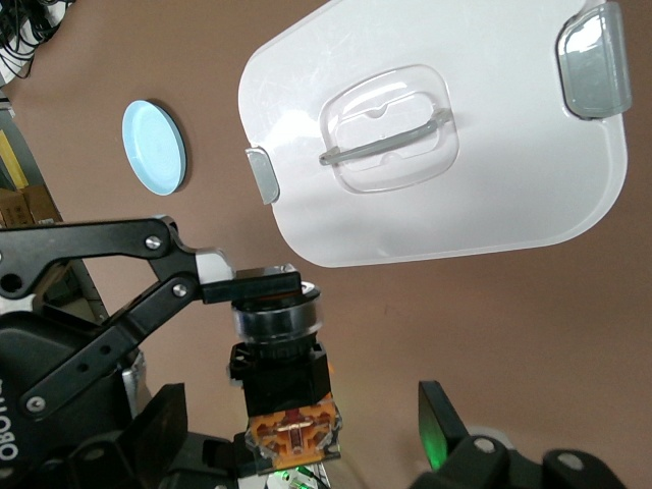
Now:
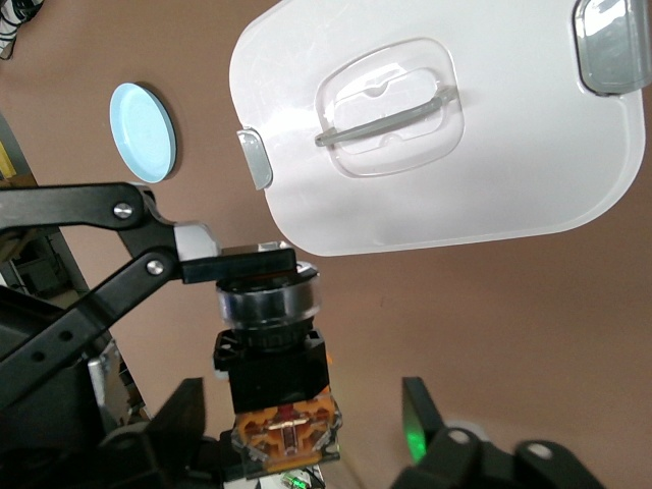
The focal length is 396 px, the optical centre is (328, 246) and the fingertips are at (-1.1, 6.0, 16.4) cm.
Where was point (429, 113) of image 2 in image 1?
[426, 134]
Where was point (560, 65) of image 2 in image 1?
[546, 92]
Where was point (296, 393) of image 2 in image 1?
[301, 399]
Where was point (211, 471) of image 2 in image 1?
[227, 468]
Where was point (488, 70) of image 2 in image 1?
[480, 95]
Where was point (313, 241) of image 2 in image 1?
[318, 253]
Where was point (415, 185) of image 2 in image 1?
[414, 201]
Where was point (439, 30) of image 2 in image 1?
[434, 57]
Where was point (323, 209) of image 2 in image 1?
[328, 222]
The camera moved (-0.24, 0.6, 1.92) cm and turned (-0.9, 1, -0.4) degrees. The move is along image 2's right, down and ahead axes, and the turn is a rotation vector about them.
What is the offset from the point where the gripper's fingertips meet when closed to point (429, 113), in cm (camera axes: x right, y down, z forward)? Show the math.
In image 1: (426, 134)
Lens distortion: small
Without the rotation = (426, 134) rotated by (0.9, -1, 0.4) degrees = (420, 128)
Parallax in y = 128 - 113 = 15 px
Pixels from centre = 128 - 246 = -118 px
Depth = (focal length * move down - pixels from centre * move ahead) / parallax = (396 * 0.6 - (-118) * 1.92) / 15 = (237.6 - (-226.56)) / 15 = 464.16 / 15 = 30.9 cm
Right of the camera = (x - centre x) * depth / focal length = (429 - 328) * 30.9 / 396 = 7.9 cm
Down from the camera = (y - centre y) * depth / focal length = (113 - 246) * 30.9 / 396 = -10.4 cm
From the fingertips = (right, down, depth) - fingertips = (7.9, -10.4, 30.9) - (-1.1, 6.0, 16.4) = (9.0, -16.4, 14.5) cm
Is that point where the fingertips would close? no
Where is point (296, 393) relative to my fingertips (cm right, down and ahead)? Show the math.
In image 1: (301, 399)
Lens distortion: small
Without the rotation = (301, 399) rotated by (0.9, -1, 0.4) degrees = (293, 392)
Parallax in x = 293 - 296 = -3 px, too small to triangulate
Depth by eye: about 12.6 cm
Right of the camera = (x - centre x) * depth / focal length = (296 - 328) * 12.6 / 396 = -1.0 cm
Down from the camera = (y - centre y) * depth / focal length = (393 - 246) * 12.6 / 396 = 4.7 cm
From the fingertips = (right, down, depth) - fingertips = (-1.0, 4.7, 12.6) - (-1.1, 6.0, 16.4) = (0.1, -1.3, -3.8) cm
Is that point where the fingertips would close? maybe
